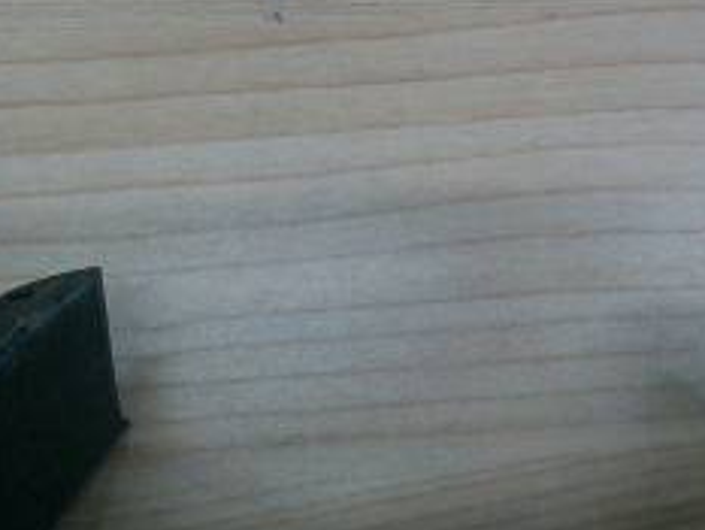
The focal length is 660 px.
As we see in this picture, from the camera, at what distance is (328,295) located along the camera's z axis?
0.354 ft

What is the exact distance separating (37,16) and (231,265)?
0.070 meters

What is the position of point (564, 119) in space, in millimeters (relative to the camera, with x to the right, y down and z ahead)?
(40, -27, 124)

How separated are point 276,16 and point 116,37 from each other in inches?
1.26

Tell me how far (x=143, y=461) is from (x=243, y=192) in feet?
0.156

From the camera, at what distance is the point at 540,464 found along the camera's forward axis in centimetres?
9.6

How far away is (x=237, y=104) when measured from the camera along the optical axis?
0.124m

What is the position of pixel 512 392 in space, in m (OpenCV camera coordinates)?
(0.025, 0.020, 0.101)

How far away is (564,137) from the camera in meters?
0.122

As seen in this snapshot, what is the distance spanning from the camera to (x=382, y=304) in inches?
4.22

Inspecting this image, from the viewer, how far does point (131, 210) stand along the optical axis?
11.4 cm

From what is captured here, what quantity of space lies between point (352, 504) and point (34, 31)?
10.9 cm

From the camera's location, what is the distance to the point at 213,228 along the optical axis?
0.113 meters

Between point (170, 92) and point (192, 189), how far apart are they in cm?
2.2

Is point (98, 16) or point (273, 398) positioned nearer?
point (273, 398)

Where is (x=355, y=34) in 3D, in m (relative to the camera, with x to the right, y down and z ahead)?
(0.001, -0.046, 0.132)

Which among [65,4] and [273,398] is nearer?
[273,398]

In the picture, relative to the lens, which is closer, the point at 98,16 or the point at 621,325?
the point at 621,325

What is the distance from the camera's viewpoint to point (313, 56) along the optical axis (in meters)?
0.130

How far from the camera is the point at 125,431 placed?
98 mm
